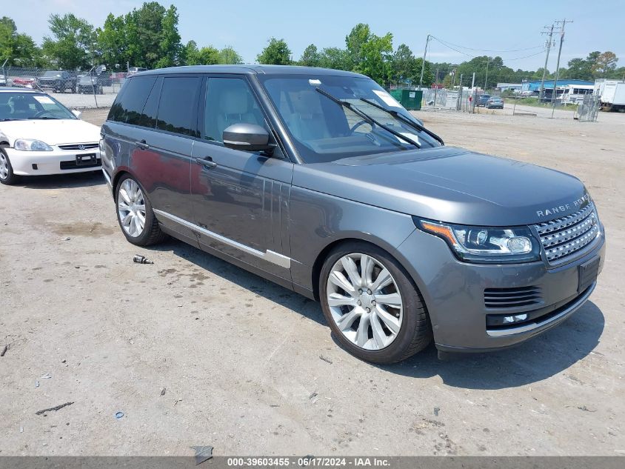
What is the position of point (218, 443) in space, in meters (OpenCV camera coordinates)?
(-0.50, 1.11, 2.72)

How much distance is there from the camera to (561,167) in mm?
11849

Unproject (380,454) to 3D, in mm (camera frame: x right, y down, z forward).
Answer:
(357, 1146, 2657)

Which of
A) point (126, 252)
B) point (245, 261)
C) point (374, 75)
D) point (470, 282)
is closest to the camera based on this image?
point (470, 282)

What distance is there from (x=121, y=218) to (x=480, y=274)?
4477 mm

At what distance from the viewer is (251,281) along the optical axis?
4941 mm

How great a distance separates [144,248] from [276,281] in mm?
2418

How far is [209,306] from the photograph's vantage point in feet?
14.3

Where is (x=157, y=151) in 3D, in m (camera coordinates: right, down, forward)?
(-1.51, -0.81, 4.97)

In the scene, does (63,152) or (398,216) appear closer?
(398,216)

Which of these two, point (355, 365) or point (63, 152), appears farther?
point (63, 152)

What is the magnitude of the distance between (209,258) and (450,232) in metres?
3.27

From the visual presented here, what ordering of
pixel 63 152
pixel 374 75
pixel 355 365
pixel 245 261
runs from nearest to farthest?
1. pixel 355 365
2. pixel 245 261
3. pixel 63 152
4. pixel 374 75

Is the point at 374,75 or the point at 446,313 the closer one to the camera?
the point at 446,313

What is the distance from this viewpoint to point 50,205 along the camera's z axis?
763cm

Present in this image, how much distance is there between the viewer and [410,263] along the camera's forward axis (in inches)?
118

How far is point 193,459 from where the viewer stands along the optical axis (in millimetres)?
2601

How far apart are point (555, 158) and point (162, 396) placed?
13.2 meters

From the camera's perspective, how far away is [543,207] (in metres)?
3.12

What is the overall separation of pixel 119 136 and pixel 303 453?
4272 millimetres

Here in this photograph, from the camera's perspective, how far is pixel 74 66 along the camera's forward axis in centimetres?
7972

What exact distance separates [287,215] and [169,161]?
5.56 feet

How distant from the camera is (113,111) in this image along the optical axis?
19.8 ft
